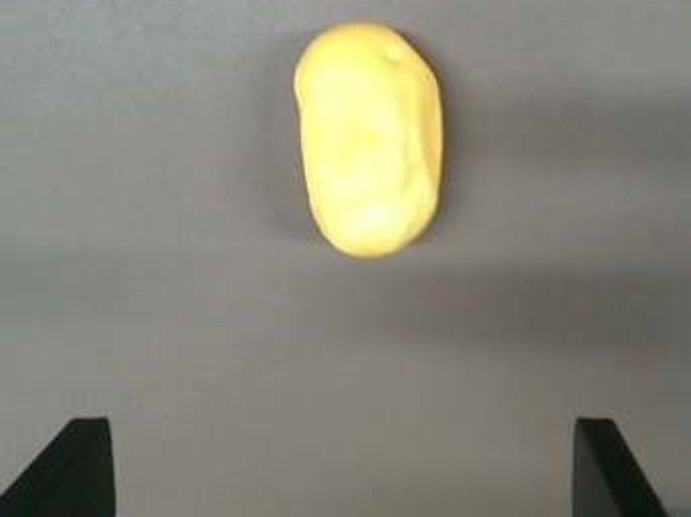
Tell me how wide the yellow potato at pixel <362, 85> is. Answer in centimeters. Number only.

5.4

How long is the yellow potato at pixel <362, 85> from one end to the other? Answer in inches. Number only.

3.5

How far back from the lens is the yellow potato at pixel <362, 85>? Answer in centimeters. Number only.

29.1

